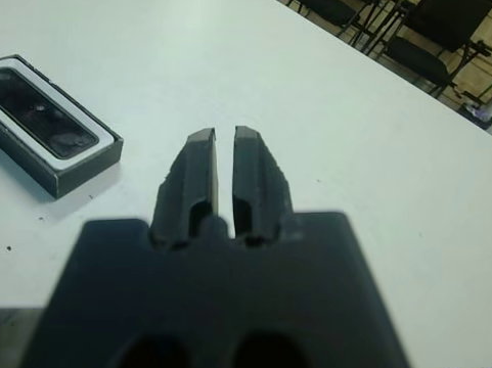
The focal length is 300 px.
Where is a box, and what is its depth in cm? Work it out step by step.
Pixel: (56, 140)
Opposite edges: (2, 148), (59, 87)
Span in pixels = √((59 - 2)² + (148 - 87)²) = 83 px
True span ≈ 5.3 cm
Depth = focal length · true span / span in pixels = 300 · 5.3 / 83 = 19.2 cm
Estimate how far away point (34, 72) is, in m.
0.21
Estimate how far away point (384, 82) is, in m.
0.50
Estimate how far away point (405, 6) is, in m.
2.01
